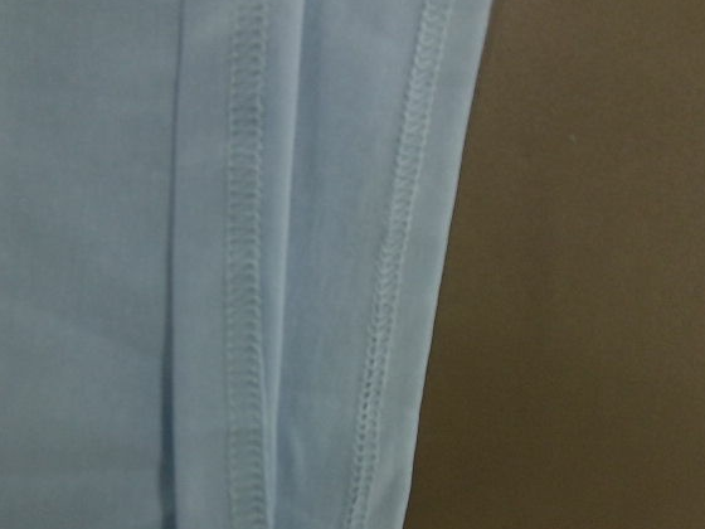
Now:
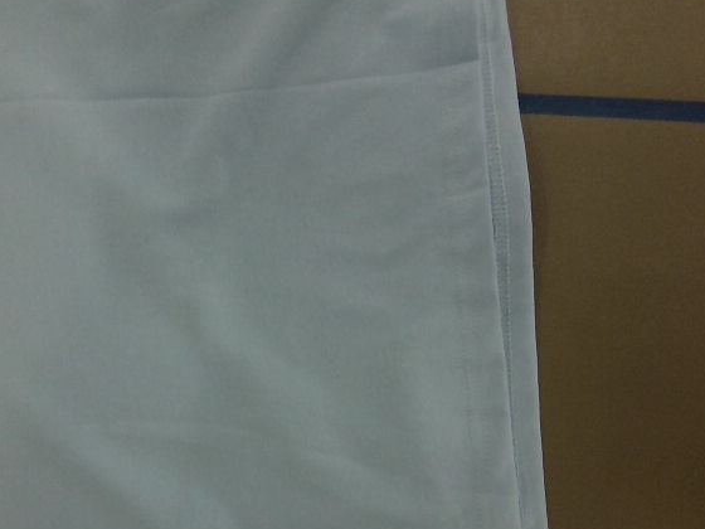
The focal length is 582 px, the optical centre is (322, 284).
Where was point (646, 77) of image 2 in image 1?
out of view
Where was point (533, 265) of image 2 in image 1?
[486, 13]
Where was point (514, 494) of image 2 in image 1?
[369, 420]
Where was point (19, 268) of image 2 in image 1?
out of view
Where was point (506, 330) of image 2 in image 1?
[420, 117]
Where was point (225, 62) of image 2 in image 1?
out of view
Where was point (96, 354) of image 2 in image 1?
out of view
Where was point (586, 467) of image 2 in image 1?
[489, 387]
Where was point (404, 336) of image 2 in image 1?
[226, 76]
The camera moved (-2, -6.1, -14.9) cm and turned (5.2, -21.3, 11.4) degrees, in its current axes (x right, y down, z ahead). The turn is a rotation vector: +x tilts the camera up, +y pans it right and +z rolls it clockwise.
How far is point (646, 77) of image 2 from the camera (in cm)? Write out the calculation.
In image 1: out of view, so can't triangulate
Estimated depth ≈ 27.9 cm
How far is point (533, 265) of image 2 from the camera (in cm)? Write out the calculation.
In image 1: (486, 13)
Lens distortion: small
Corrected for the turn = (486, 13) rotated by (-5.2, 21.3, -11.4) degrees = (679, -19)
Disparity in y = -19 - 265 = -284 px
Pixels from centre = -19 - 284 = -303 px
Depth = (focal length · move down - pixels from centre · move ahead) / disparity = (582 · (-6.1) - (-303) · (-14.9)) / (-284) = (-3550.2 - 4514.7) / (-284) = -8064.9 / (-284) = 28.4 cm
